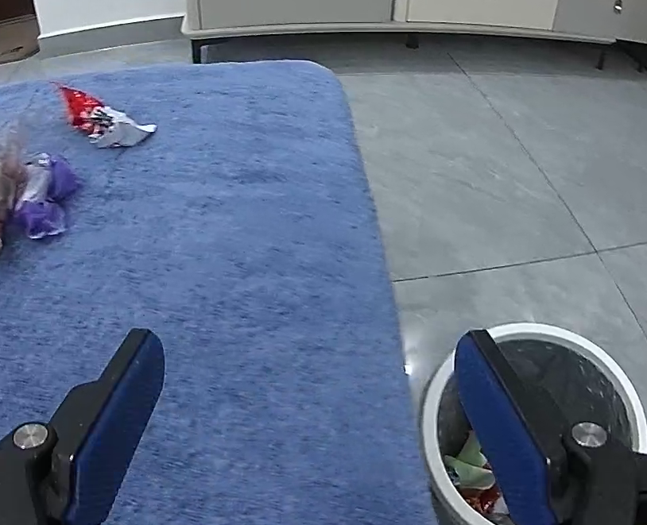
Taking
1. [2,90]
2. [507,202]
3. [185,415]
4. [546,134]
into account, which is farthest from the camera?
[546,134]

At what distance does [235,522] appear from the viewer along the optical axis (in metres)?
0.182

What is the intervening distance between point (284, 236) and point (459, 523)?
290mm

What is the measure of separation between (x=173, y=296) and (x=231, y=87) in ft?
0.738

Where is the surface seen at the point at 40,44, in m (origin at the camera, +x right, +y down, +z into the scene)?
(-1.046, -0.777, 1.446)

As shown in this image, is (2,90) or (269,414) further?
(2,90)

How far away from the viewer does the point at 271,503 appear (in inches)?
7.42

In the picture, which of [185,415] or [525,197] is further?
[525,197]

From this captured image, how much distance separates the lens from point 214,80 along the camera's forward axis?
1.349 ft

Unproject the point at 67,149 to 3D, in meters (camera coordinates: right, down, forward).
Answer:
(-0.204, -0.086, 0.344)

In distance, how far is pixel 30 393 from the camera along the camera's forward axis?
21.2 centimetres

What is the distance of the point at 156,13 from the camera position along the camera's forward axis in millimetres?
1463

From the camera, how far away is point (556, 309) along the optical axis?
0.848 metres

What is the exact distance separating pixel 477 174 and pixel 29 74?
4.975 feet

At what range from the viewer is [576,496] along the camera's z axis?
6.7cm

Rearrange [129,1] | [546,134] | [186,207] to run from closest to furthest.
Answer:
[186,207] → [546,134] → [129,1]

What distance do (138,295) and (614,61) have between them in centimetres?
210.3

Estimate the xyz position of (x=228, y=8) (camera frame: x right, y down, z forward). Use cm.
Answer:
(-27.1, -72.1, 124.2)

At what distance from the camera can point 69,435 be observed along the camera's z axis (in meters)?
0.074

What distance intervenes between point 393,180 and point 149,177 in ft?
2.666

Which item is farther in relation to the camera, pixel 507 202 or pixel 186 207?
pixel 507 202

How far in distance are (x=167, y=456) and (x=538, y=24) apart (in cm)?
171.0

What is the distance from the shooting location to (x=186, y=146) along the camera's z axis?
346mm
